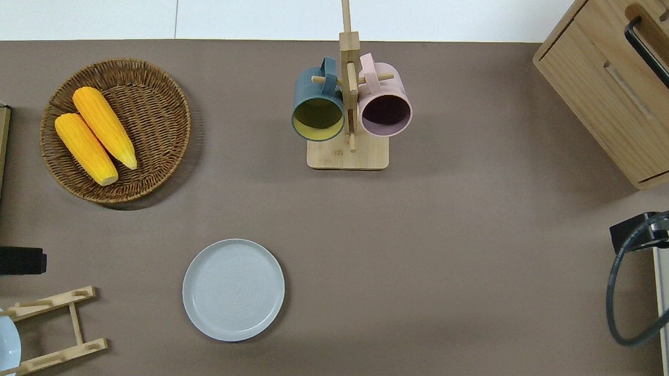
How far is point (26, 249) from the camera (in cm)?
45.4
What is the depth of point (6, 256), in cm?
43.1
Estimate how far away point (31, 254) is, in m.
0.465
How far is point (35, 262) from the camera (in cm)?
46.6
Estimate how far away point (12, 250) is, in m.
0.438
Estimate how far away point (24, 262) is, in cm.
46.5
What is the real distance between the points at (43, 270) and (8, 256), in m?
0.086
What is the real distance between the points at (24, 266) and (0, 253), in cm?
4.3
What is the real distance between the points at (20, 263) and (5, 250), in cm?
2.1
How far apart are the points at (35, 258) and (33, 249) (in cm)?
1.0
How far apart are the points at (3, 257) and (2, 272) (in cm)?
1.4
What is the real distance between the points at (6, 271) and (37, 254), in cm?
4.1
